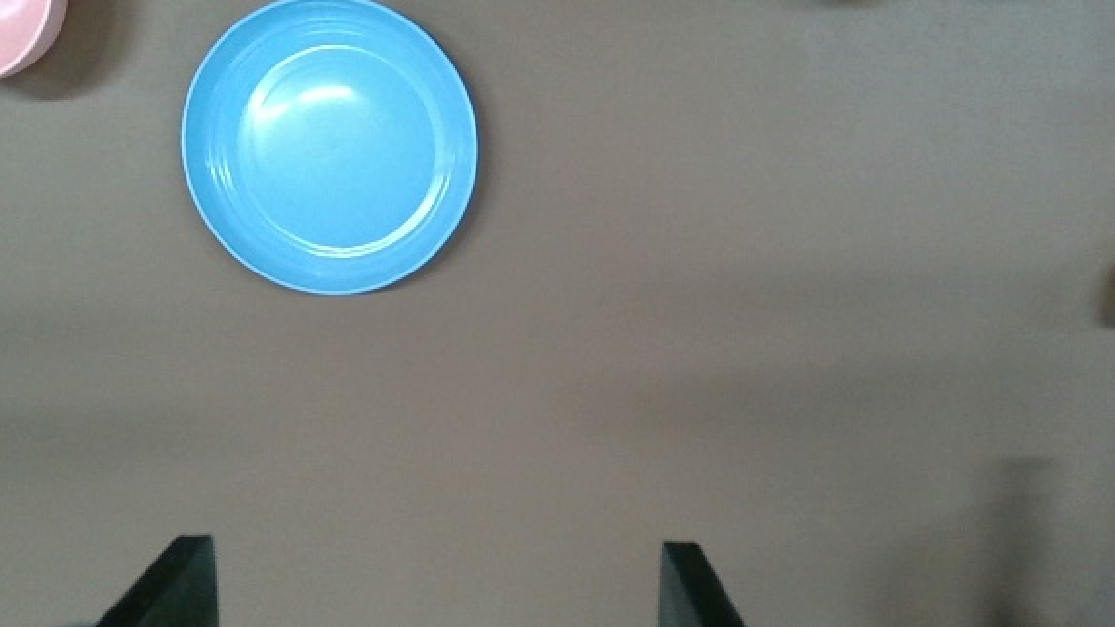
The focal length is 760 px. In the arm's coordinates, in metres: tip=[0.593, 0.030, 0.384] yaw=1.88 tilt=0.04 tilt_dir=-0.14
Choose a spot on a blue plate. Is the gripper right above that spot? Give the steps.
Blue plate: pixel (327, 120)
Going straight down, the gripper lands at: (485, 284)
Gap right in the image ≈ -0.108 m
Gap up in the image ≈ 0.116 m
Image right, in the arm's axes = (cos(yaw), sin(yaw)) = (cos(1.88), sin(1.88)) = (-0.304, 0.953)
Image up, in the arm's axes = (-sin(yaw), cos(yaw)) = (-0.953, -0.304)
Move = gap right × image right + gap up × image up = -0.108 × (-0.304, 0.953) + 0.116 × (-0.953, -0.304) = (-0.078, -0.138) m
Goal = tip + move = (0.593, 0.030) + (-0.078, -0.138) = (0.515, -0.108) m
Length of the move = √((-0.078)² + (-0.138)²) = 0.159 m
Lined up (within 0.02 m)? 0.159 ≥ 0.02, so no
